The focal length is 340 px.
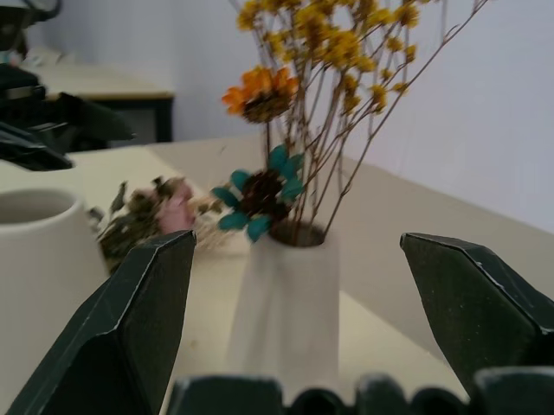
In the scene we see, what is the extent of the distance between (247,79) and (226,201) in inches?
2.30

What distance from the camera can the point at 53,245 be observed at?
0.179m

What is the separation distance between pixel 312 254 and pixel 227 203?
5.0 cm

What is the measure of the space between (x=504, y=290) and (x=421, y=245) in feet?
0.101

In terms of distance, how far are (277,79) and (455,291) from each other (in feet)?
0.376

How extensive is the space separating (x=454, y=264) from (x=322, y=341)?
0.132 meters

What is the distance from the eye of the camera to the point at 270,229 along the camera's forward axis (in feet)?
0.554

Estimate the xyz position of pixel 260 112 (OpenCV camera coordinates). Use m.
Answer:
(-0.006, -0.045, 0.159)

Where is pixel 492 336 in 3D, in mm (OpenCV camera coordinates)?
(43, 25, 66)

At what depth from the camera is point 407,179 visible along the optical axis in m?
0.675

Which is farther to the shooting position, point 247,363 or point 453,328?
point 247,363

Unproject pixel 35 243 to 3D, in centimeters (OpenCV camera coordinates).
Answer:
(-12.3, 1.8, 17.3)

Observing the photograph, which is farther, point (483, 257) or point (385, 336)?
point (385, 336)

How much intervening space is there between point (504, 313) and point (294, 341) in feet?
0.434

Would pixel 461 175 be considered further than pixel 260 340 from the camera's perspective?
Yes

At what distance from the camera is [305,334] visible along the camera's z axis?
0.183 m

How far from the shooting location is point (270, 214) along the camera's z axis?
0.158 metres

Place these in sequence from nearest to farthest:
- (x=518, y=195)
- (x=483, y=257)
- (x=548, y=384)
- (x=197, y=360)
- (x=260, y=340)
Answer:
(x=548, y=384) < (x=483, y=257) < (x=260, y=340) < (x=197, y=360) < (x=518, y=195)

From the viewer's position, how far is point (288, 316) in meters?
0.176

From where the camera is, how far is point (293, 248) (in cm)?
17.1

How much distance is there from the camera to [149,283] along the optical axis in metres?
0.067

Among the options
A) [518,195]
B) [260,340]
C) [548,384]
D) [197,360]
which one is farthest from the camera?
[518,195]

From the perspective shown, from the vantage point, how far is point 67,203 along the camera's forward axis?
20.4cm
